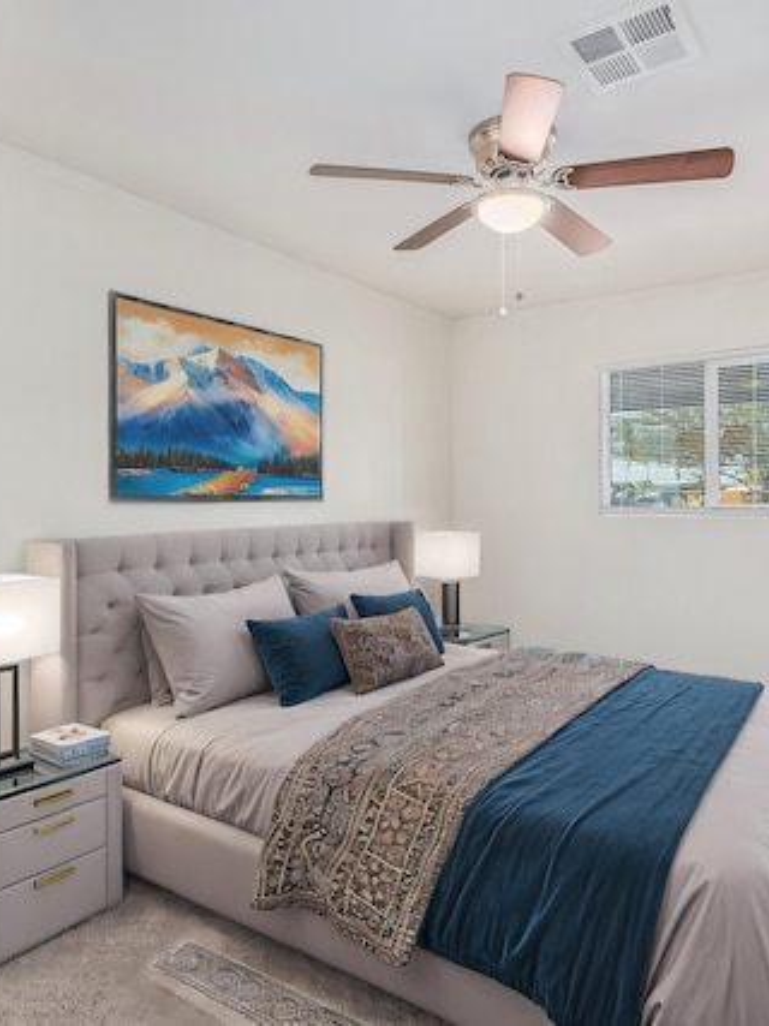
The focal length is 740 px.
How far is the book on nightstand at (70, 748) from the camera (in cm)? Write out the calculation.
Opposite edges: (28, 748), (111, 742)
Actual size ≈ 27.7 cm
Apparent size = √((111 - 28)² + (748 - 742)²) = 83 px
Distance from the camera = focal length · actual size / apparent size = 740 · 27.7 / 83 = 247.0 cm
